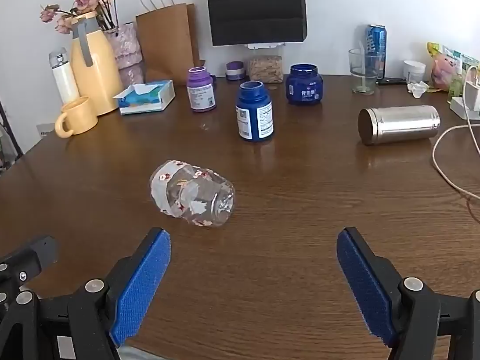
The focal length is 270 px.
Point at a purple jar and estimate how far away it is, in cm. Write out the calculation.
Pixel: (201, 89)
Endpoints: (197, 66), (203, 112)
Apparent size = √((203 − 197)² + (112 − 66)²) = 46 px
Real size ≈ 10.8 cm
Depth = focal length × real size / apparent size = 270 × 10.8 / 46 = 63.4 cm
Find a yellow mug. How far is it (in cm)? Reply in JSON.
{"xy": [76, 123], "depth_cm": 59.9}
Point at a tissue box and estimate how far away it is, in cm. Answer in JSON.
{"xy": [146, 96], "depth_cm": 63.3}
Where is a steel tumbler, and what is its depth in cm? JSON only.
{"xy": [399, 124], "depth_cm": 40.7}
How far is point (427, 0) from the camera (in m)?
0.583
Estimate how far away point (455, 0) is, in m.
0.549
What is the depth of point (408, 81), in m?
0.687
